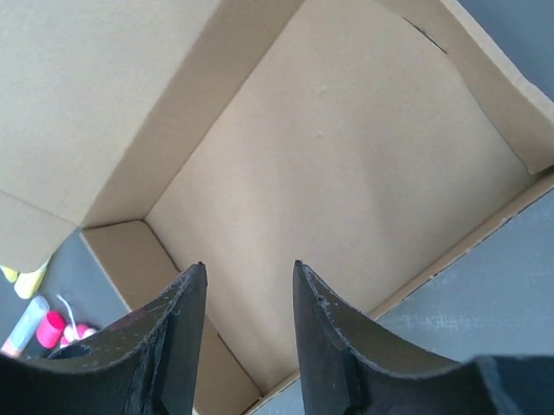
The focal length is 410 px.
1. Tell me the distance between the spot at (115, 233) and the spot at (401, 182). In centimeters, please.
The distance from the spot at (115, 233) to the spot at (401, 182) is 22.2 cm.
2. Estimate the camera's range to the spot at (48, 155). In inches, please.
The spot at (48, 155) is at a depth of 10.5 in.
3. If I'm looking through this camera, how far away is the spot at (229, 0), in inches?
The estimated depth of the spot at (229, 0) from the camera is 9.1 in.
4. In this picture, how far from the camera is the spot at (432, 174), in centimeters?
Relative to the camera, the spot at (432, 174) sits at a depth of 24.3 cm.
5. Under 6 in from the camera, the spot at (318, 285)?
yep
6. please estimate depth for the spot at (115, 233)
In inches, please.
From the viewpoint of this photo, the spot at (115, 233) is 12.8 in away.
